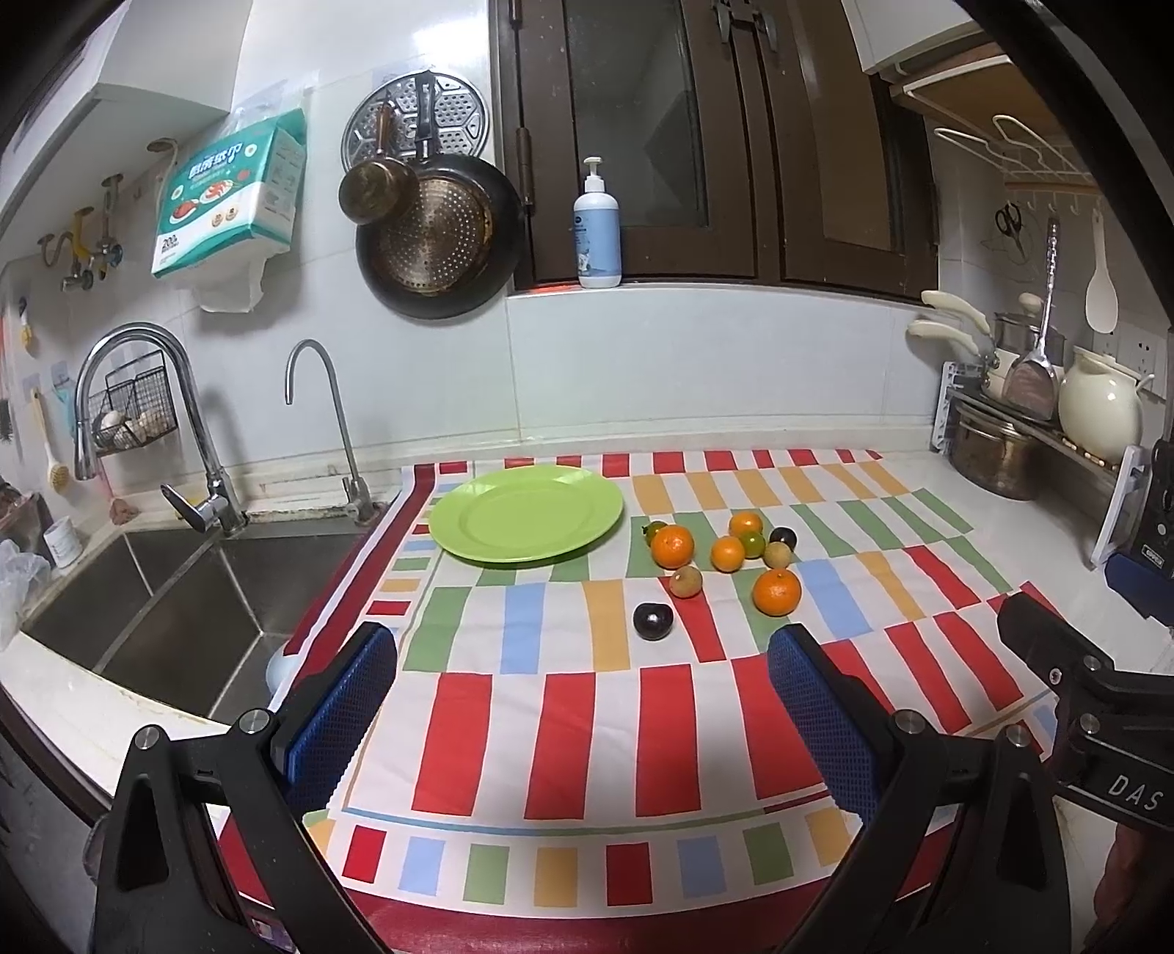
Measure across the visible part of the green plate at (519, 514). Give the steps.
Actual span ≈ 21.7 cm
Edge pixels: (430, 528), (622, 500)
Span in pixels = √((622 - 430)² + (528 - 500)²) = 194 px
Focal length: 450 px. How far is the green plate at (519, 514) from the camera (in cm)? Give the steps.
Depth = focal length · actual span / span in pixels = 450 · 21.7 / 194 = 50.3 cm
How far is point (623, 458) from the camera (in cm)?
63.0
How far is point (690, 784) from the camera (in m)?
0.219
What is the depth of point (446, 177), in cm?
42.7
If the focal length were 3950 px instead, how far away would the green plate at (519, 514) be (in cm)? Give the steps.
Depth = focal length · actual span / span in pixels = 3950 · 21.7 / 194 = 441.8 cm
